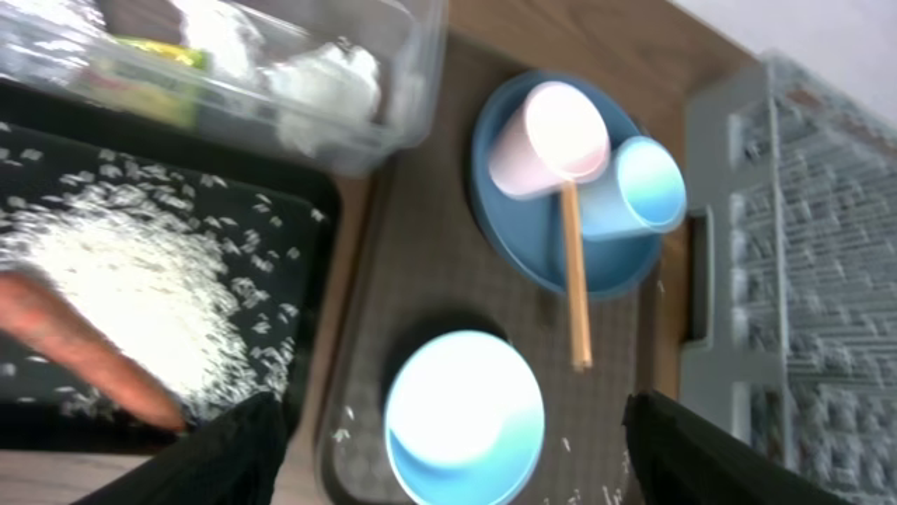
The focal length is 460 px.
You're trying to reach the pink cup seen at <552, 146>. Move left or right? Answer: Should be right.
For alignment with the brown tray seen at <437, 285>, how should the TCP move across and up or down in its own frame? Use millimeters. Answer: In the gripper frame, pointing the fingers straight at the brown tray seen at <437, 285> calls for a shift of 11 mm to the left and 115 mm down.
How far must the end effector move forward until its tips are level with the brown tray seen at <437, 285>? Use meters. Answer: About 0.252 m along the axis.
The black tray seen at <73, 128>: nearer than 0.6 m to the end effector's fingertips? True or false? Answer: true
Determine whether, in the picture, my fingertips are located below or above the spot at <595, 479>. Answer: In the picture, the fingertips are above the spot at <595, 479>.
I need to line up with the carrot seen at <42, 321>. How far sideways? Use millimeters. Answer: Roughly 222 mm to the left for the carrot seen at <42, 321>.
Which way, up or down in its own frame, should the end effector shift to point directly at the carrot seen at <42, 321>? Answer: To aim directly at the carrot seen at <42, 321>, the end effector must shift, in its own frame, down.
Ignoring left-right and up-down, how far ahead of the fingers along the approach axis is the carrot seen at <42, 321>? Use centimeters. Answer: About 13.3 cm.
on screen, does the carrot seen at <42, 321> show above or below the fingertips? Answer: In the frame, the carrot seen at <42, 321> is above the fingertips.
